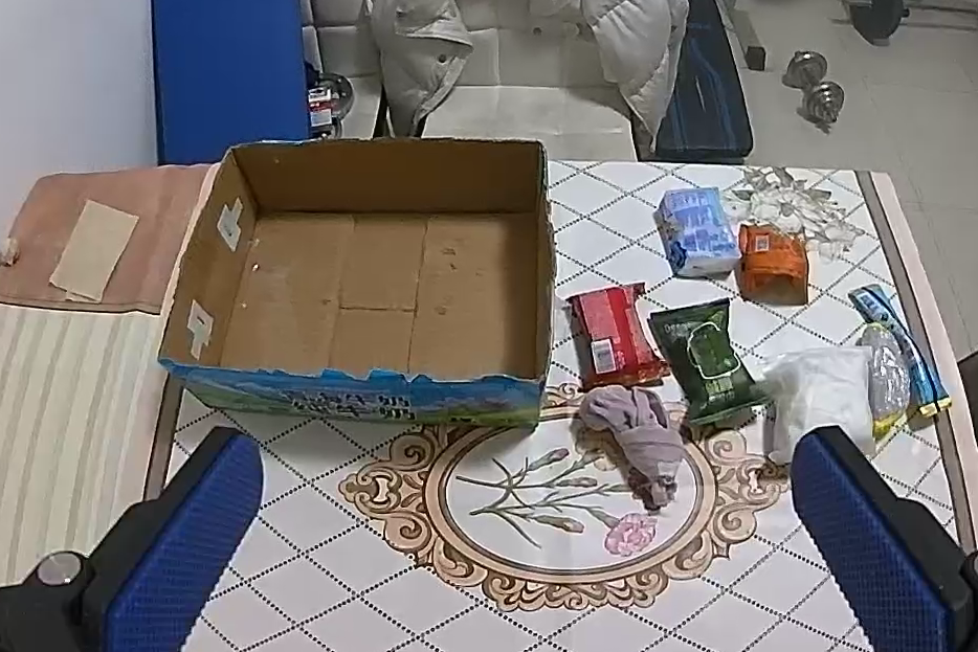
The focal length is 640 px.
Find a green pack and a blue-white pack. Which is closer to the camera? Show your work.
Green pack: at (707, 357), depth ≈ 57.1 cm
Blue-white pack: at (695, 229), depth ≈ 65.6 cm
Depths: 57.1 < 65.6
Closer: green pack
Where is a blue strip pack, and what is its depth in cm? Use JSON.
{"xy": [903, 342], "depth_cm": 58.3}
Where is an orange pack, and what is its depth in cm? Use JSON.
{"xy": [772, 261], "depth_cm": 62.3}
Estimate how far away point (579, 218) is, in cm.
69.8
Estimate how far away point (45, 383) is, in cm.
55.5
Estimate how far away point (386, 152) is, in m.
0.622
